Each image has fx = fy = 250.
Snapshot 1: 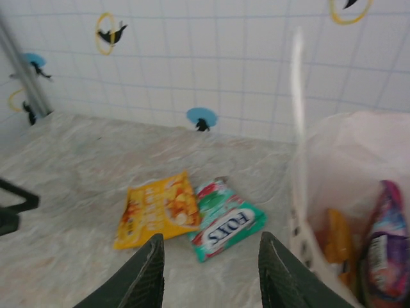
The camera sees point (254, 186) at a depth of 20 inches.
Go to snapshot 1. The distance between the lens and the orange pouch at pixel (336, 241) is 11 inches.
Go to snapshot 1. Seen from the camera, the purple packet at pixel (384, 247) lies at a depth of 9 inches.
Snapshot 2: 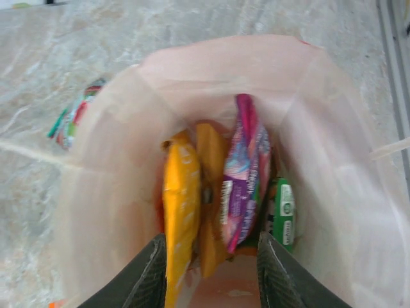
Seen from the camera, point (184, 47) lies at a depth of 6 inches.
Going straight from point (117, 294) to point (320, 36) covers 18 inches.
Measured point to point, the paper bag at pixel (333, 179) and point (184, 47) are 6 inches apart.
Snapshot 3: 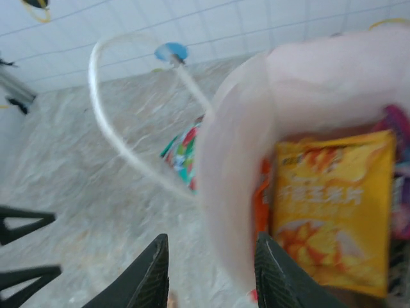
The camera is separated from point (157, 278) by 3 inches.
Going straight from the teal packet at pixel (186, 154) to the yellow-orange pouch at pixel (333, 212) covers 11 inches.
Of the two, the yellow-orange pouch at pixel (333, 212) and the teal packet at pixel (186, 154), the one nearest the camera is the yellow-orange pouch.
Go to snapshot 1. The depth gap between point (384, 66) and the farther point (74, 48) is 8 inches.
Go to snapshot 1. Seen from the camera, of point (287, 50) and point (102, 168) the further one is point (102, 168).
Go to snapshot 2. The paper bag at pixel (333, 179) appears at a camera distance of 8 inches.
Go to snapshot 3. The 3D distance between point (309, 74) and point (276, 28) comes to 15 inches.
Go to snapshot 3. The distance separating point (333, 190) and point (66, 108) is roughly 30 inches.
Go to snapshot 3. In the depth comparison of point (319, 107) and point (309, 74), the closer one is point (309, 74).
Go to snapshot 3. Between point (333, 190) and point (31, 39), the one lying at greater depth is point (31, 39).
